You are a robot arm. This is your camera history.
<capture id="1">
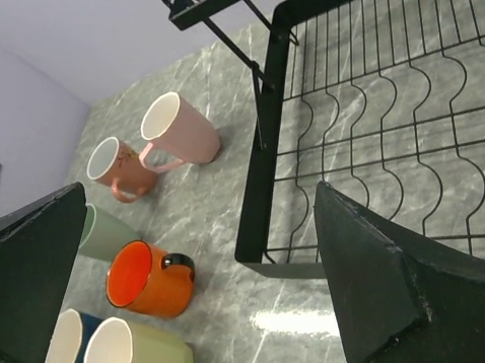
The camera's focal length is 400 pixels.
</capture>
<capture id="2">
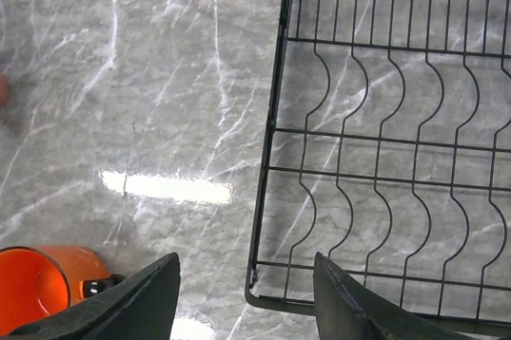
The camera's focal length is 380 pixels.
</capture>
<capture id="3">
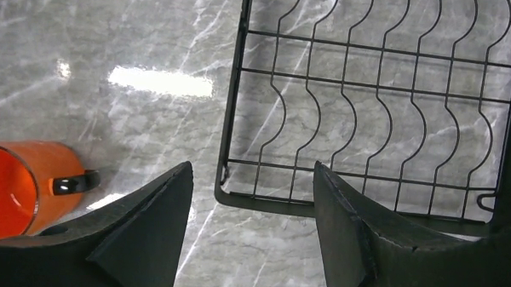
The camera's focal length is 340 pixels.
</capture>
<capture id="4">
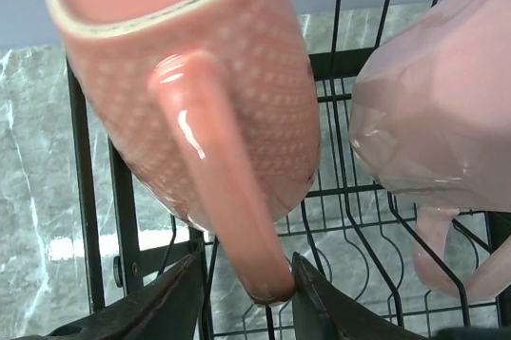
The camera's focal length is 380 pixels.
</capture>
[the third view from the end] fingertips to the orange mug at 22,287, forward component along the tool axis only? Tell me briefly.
Close to 0.089 m.
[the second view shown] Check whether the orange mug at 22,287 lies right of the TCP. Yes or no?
No
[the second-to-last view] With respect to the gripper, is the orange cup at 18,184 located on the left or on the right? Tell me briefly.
Left, judging by the image.
